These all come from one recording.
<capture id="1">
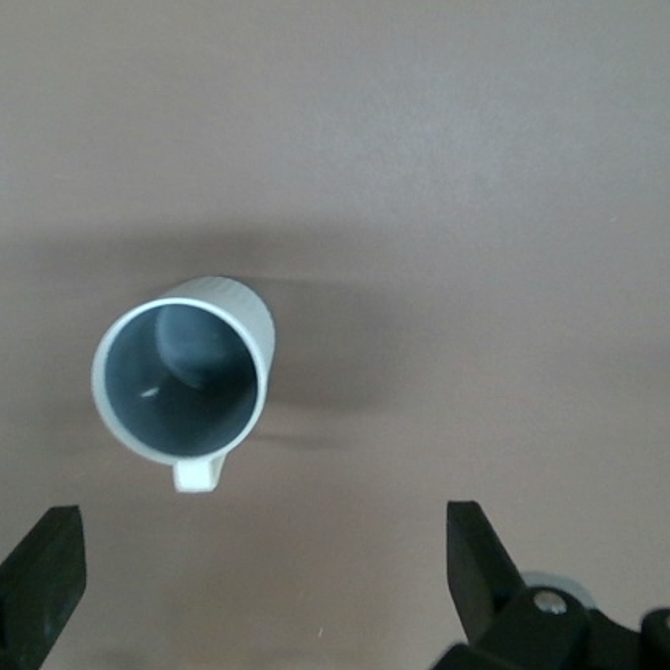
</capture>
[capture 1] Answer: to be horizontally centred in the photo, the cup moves right.
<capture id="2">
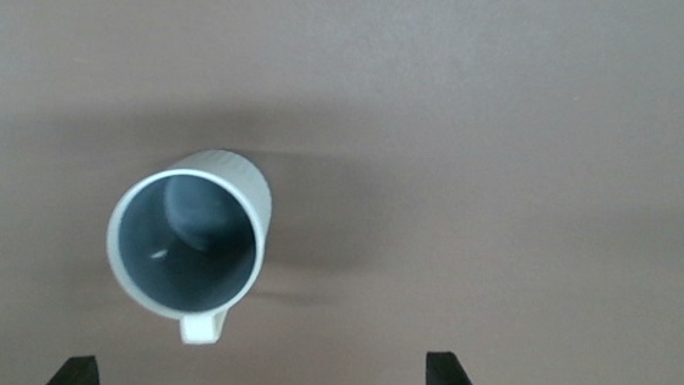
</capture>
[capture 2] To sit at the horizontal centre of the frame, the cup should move right.
